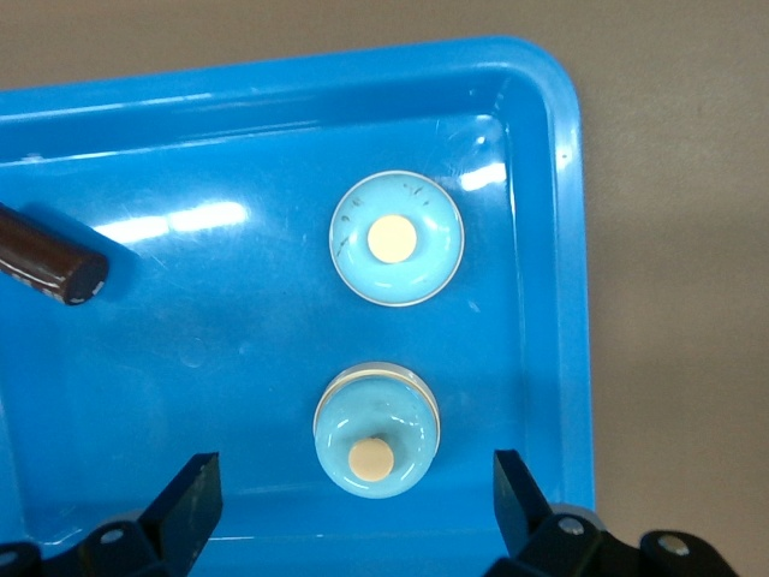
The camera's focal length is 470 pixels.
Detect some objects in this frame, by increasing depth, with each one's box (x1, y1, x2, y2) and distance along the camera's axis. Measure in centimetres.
dark brown bottle: [0, 204, 108, 305]; 21.7 cm
blue plastic tray: [0, 38, 594, 577]; 24.2 cm

